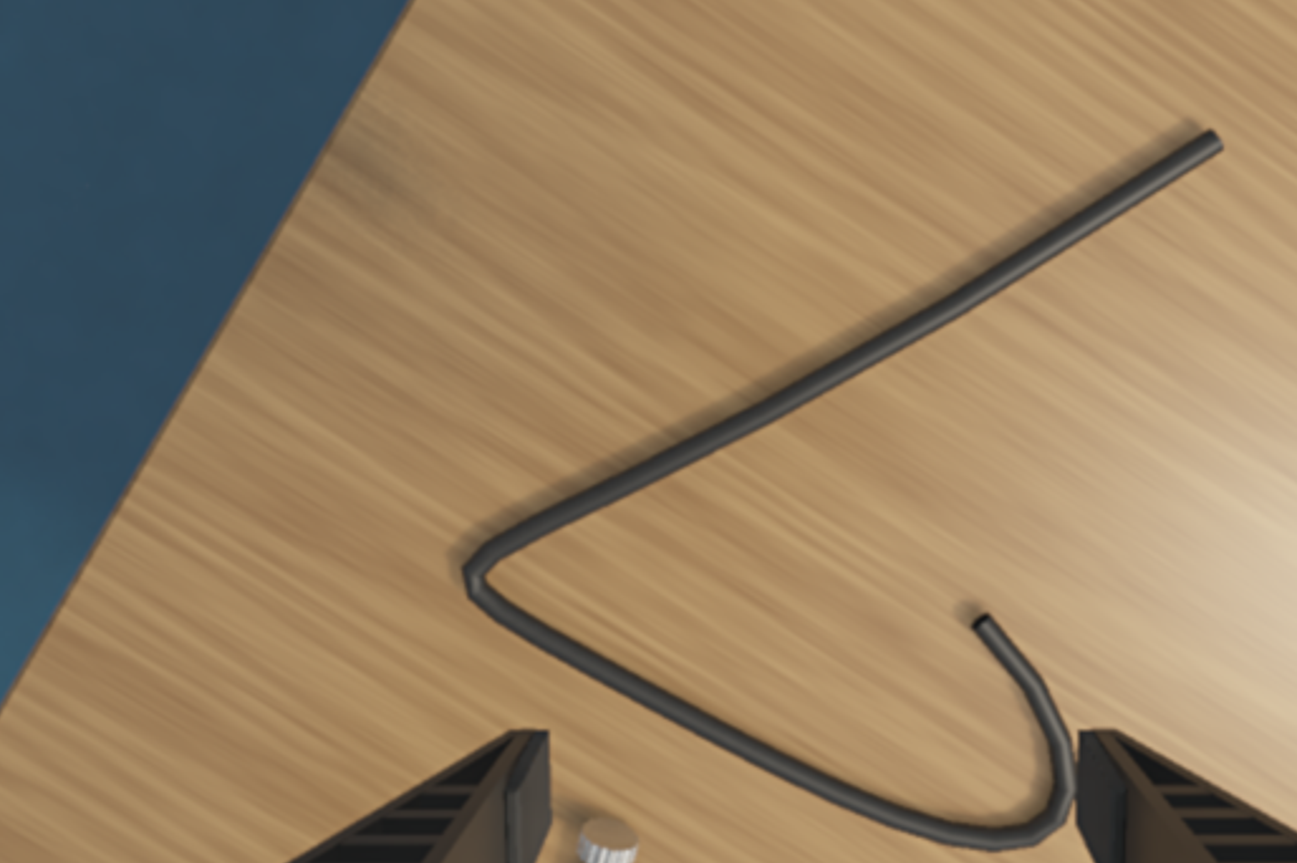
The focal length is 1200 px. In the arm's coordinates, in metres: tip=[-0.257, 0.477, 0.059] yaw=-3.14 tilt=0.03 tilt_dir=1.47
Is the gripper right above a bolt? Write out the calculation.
Bolt: at (604, 856)
Spot straight below the gripper: (808, 535)
Error right in the image ≈ -0.048 m
Error up in the image ≈ -0.074 m
Image right, in the arm's axes = (cos(yaw), sin(yaw)) = (cos(-3.14), sin(-3.14)) = (-1.000, -0.002)
Image up, in the arm's axes = (-sin(yaw), cos(yaw)) = (0.002, -1.000)
Move = error right × image right + error up × image up = -0.048 × (-1.000, -0.002) + (-0.074) × (0.002, -1.000) = (0.048, 0.074) m
Target = tip + move = (-0.257, 0.477) + (0.048, 0.074) = (-0.209, 0.551) m
Length of the move = √(0.048² + 0.074²) = 0.088 m
Lined up (within 0.02 m)? 0.088 ≥ 0.02, so no
